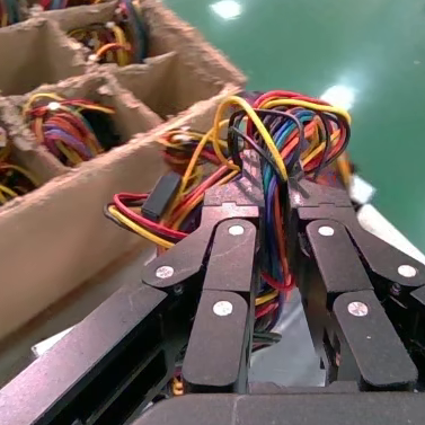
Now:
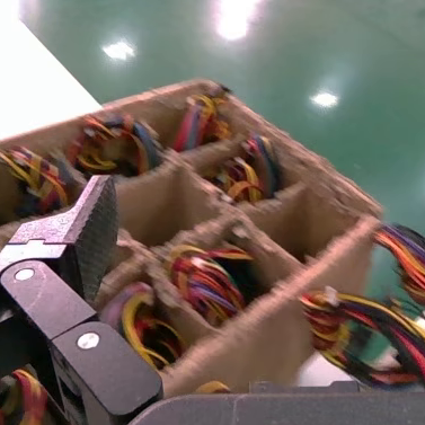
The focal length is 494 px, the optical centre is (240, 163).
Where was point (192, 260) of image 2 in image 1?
[48, 106]
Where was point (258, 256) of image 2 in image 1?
[120, 111]
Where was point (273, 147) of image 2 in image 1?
[143, 12]
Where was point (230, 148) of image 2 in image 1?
[100, 10]
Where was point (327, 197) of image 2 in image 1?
[194, 66]
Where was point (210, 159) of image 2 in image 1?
[79, 20]
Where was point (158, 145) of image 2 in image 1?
[22, 0]
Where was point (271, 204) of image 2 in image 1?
[138, 68]
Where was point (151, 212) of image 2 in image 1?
[13, 68]
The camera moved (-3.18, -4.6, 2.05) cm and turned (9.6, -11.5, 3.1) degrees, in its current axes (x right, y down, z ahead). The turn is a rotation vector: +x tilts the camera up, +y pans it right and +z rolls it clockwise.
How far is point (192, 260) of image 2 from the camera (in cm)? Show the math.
Same point in image 1: (48, 106)
Lens distortion: small
With the camera's turn undone = (48, 106) rotated by (-9.6, 11.5, -3.1) degrees = (155, 197)
Disparity in y = 197 − 260 = -63 px
Pixels from centre = 197 − 163 = 34 px
Depth = (focal length × move down − pixels from centre × move ahead) / disparity = (494 × (-4.6) − 34 × 2.05) / (-63) = (-2272.4 − 69.7) / (-63) = -2342.1 / (-63) = 37.2 cm
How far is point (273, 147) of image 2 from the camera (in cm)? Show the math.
Same point in image 1: (143, 12)
Lens distortion: small
With the camera's turn undone = (143, 12) rotated by (-9.6, 11.5, -3.1) degrees = (240, 104)
Disparity in y = 104 − 147 = -43 px
Pixels from centre = 104 − 163 = -59 px
Depth = (focal length × move down − pixels from centre × move ahead) / disparity = (494 × (-4.6) − (-59) × 2.05) / (-43) = (-2272.4 − (-120.95)) / (-43) = -2151.45 / (-43) = 50.0 cm
